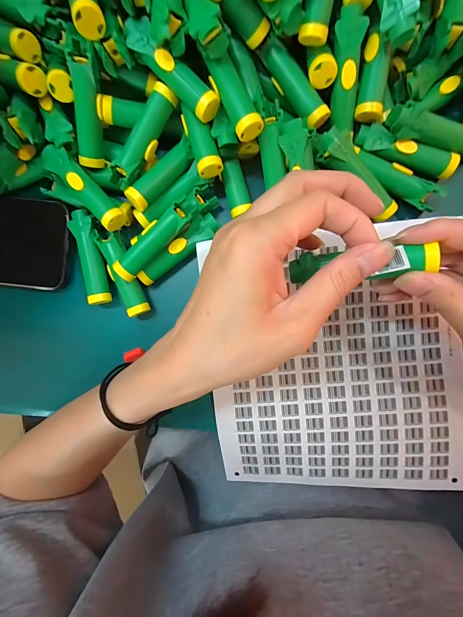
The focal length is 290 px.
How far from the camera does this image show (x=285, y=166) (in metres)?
0.227

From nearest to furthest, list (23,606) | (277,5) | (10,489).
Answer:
(23,606) → (277,5) → (10,489)

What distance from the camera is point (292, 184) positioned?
153 millimetres

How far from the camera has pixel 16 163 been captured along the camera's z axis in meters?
0.239

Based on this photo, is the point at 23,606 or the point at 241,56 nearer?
the point at 23,606

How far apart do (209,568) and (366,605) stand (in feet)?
0.362

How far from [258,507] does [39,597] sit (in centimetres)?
18.3

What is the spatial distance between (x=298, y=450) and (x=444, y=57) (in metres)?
0.333

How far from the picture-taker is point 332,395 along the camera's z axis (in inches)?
9.82

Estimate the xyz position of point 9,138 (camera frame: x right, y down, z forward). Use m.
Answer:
(-0.166, -0.128, 0.221)

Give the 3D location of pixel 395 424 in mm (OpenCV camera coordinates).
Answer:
(136, 97, 245)

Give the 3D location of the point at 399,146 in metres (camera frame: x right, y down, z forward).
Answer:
(0.130, -0.126, 0.228)

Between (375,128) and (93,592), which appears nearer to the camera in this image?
(93,592)

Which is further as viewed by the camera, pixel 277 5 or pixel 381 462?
pixel 381 462

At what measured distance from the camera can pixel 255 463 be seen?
272mm

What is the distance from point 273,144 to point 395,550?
1.003 ft

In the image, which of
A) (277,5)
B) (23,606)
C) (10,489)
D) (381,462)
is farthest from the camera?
(381,462)

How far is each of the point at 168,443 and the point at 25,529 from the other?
217 mm

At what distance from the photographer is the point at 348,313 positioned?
9.68 inches

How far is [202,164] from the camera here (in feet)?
0.730

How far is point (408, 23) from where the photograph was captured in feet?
0.619

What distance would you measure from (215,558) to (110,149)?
34.0cm

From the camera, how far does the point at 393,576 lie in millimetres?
194
